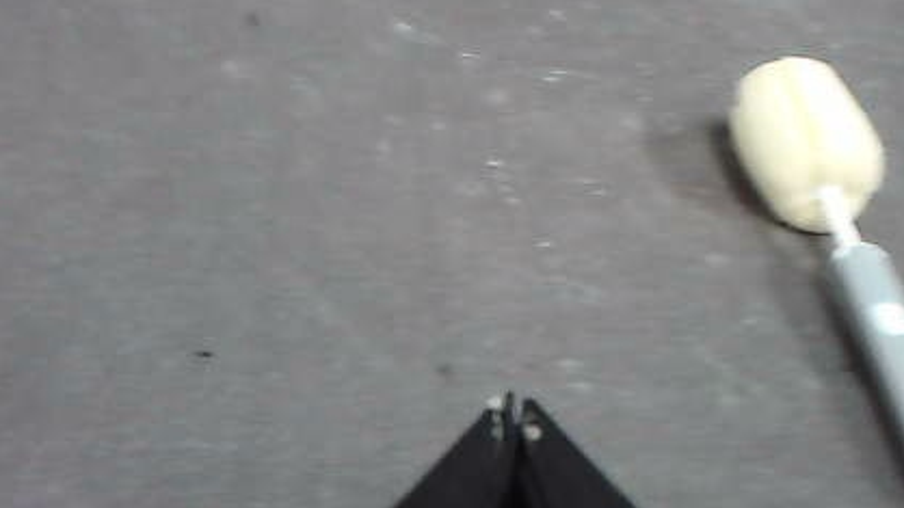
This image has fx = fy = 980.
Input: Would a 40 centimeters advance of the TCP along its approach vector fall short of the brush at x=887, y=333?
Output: no
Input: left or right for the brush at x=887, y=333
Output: It's right for the brush at x=887, y=333.
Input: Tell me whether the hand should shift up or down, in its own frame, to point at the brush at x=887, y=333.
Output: Go down.
